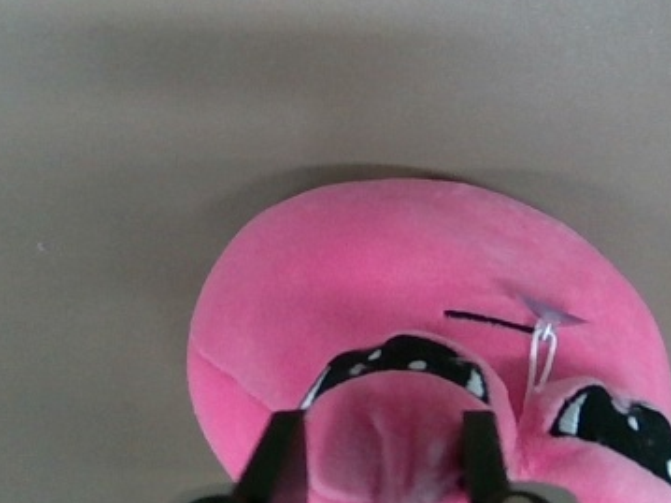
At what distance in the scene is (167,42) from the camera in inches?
12.60

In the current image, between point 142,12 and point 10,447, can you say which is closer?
point 142,12

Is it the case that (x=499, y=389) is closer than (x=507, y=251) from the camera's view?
Yes

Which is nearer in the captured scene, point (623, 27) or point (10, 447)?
point (623, 27)

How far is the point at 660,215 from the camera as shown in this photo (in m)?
0.317

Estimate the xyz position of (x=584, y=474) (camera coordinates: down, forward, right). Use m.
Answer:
(0.056, 0.179, 0.062)

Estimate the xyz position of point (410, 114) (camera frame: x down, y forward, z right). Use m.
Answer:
(-0.061, 0.317, 0.033)

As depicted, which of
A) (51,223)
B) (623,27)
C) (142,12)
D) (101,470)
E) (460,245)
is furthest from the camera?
(101,470)

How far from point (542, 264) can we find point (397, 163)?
0.302 feet

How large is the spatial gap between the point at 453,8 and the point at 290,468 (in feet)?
0.711

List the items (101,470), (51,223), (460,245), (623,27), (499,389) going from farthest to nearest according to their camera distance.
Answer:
(101,470) > (51,223) > (623,27) > (460,245) > (499,389)

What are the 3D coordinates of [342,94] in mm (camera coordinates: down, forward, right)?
(-69, 318, 3)

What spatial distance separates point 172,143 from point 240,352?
124 mm

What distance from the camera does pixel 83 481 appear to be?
0.400 meters

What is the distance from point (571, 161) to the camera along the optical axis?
31.4 cm

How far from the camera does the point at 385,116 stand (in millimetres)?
319

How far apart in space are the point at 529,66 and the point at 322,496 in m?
0.205

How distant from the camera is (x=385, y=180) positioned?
12.21 inches

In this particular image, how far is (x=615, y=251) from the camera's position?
0.325 meters

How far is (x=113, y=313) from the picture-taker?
36.6cm

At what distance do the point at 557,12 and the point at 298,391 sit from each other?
19.0 cm

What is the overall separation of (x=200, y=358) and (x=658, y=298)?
0.684 ft

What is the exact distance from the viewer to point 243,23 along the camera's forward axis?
0.313m
